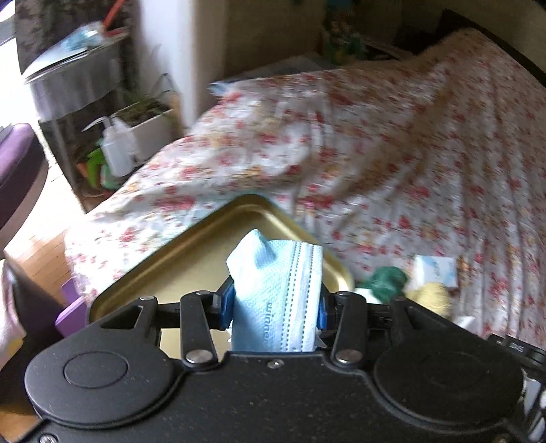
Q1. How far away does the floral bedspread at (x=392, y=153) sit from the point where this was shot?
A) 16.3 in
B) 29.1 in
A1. A)

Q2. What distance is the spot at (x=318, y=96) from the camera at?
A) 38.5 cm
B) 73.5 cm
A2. A)

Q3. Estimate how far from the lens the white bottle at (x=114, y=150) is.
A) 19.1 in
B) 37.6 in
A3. A)

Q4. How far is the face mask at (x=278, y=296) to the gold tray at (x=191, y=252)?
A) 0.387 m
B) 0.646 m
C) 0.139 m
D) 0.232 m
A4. D)

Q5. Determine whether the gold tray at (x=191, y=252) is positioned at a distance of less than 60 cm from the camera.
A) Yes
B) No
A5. A)

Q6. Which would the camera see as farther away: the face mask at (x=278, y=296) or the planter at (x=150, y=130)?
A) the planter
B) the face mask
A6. A)

